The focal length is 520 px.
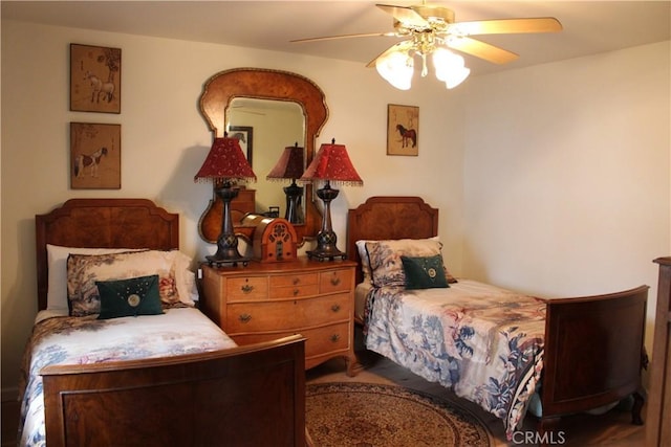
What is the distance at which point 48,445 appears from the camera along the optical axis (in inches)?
58.4

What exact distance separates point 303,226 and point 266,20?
1.51m

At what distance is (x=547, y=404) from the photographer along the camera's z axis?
2.56m

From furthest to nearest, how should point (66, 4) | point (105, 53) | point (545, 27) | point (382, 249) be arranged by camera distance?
point (382, 249) → point (105, 53) → point (66, 4) → point (545, 27)

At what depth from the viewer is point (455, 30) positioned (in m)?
2.34

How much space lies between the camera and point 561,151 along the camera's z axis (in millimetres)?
3805

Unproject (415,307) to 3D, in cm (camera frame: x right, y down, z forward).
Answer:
(52, 54, 338)

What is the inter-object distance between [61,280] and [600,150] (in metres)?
3.51

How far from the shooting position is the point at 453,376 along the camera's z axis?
305 centimetres

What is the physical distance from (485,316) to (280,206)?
5.41ft

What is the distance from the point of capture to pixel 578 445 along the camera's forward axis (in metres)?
2.75

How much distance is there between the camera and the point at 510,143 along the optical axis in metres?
4.20

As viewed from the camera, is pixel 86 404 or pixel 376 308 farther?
pixel 376 308

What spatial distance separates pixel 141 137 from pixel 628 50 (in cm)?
320

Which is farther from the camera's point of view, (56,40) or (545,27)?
(56,40)

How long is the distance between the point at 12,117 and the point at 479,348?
299 cm

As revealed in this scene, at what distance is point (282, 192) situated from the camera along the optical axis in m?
3.82

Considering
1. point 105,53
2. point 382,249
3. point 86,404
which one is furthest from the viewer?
point 382,249

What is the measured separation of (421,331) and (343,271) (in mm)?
661

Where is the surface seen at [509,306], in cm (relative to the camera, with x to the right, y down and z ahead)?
(108, 52, 325)

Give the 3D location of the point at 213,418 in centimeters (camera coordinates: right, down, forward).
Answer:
(-39, 62, 164)

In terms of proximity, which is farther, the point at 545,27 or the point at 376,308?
the point at 376,308

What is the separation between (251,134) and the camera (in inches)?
145
